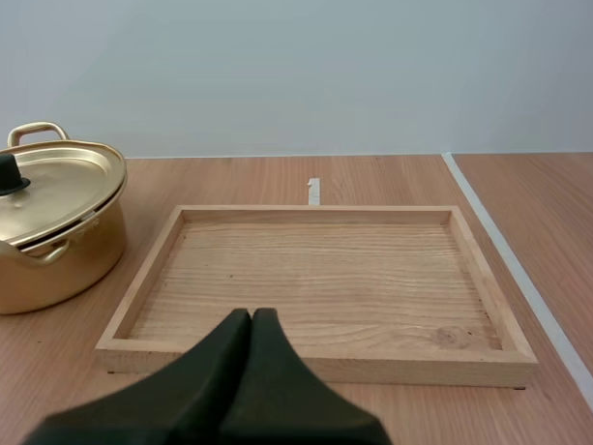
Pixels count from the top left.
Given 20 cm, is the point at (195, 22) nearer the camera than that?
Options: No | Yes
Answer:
No
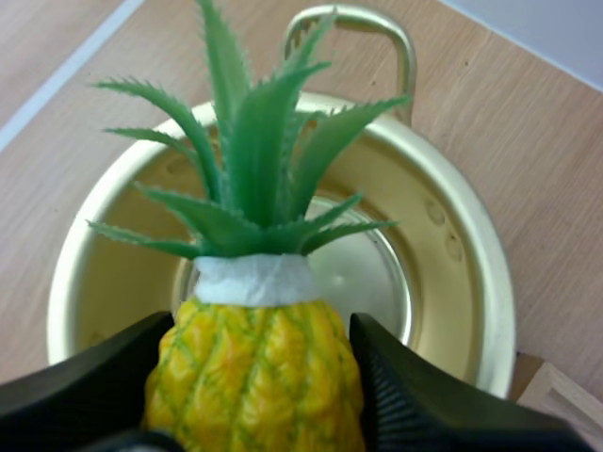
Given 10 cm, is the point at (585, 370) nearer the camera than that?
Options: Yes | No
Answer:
No
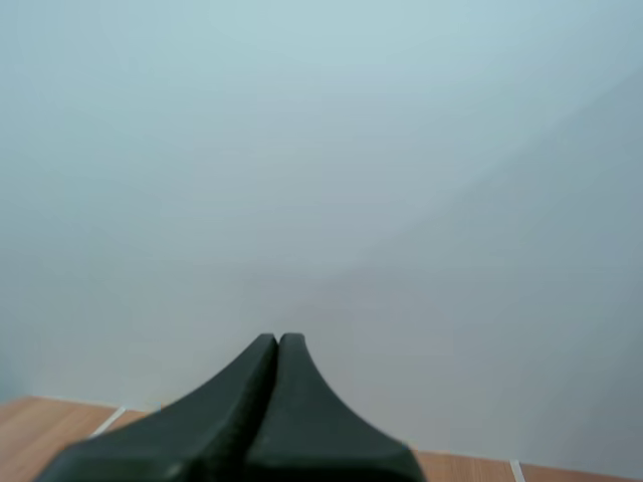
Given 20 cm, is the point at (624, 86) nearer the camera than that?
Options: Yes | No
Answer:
No
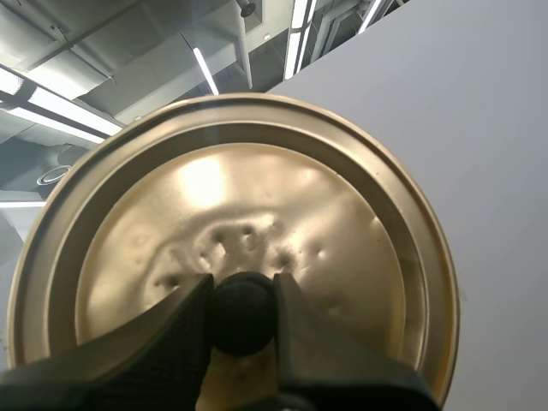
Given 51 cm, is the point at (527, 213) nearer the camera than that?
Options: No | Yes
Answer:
Yes
